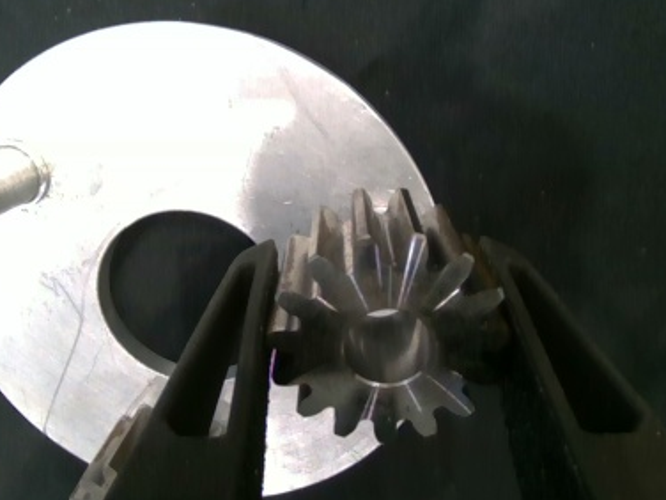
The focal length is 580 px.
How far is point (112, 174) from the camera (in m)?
0.144
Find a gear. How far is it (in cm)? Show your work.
Position in the image: (378, 320)
Endpoints: (361, 418), (410, 204)
Size in pixels = √((410 - 361)² + (418 - 204)²) = 220 px
Physical size ≈ 4.0 cm
Distance from the camera = focal length × physical size / size in pixels = 580 × 4.0 / 220 = 10.5 cm
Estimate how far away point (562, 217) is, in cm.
14.5
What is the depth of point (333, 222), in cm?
11.0
